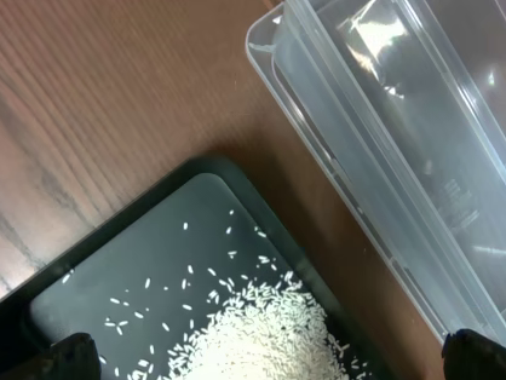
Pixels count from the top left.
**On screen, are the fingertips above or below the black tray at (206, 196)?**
Below.

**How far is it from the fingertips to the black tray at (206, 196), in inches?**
About 7.9 inches.

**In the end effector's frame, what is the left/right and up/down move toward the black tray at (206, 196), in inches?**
Left: 1.8 inches, down: 1.6 inches.

